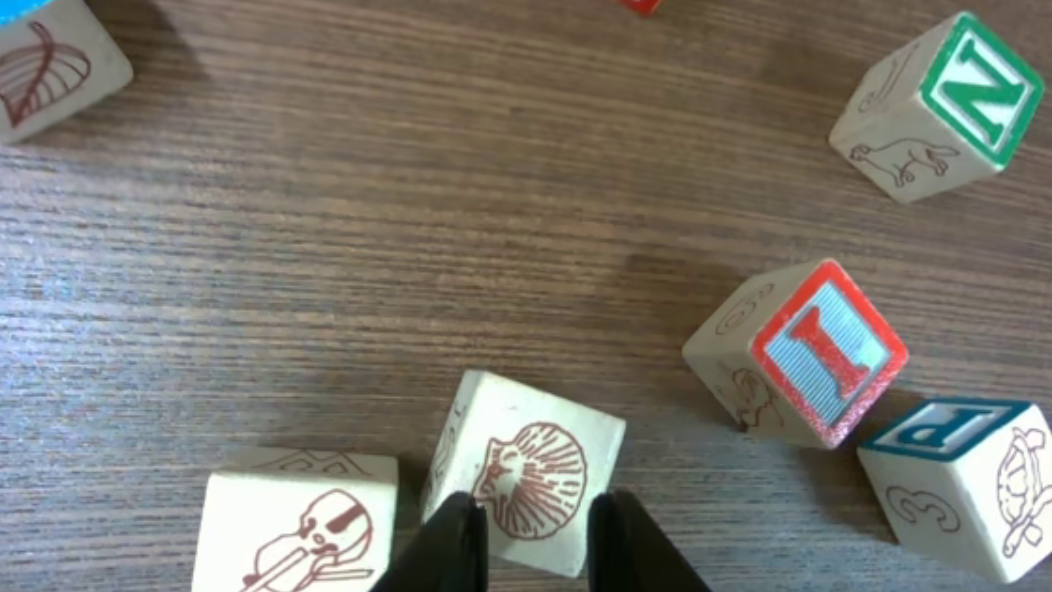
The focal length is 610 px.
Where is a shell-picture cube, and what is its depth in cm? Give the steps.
Pixel: (530, 474)
Endpoints: (496, 555), (544, 393)
Span in pixels = √((544 − 496)² + (555 − 393)²) = 169 px
Physical span ≈ 3.0 cm
Distance from the camera = focal length × physical span ÷ span in pixels = 610 × 3.0 ÷ 169 = 10.8 cm
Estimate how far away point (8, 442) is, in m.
0.120
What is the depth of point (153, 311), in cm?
12.9
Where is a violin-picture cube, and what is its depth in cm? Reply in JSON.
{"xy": [303, 540], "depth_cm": 10.4}
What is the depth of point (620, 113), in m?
0.157
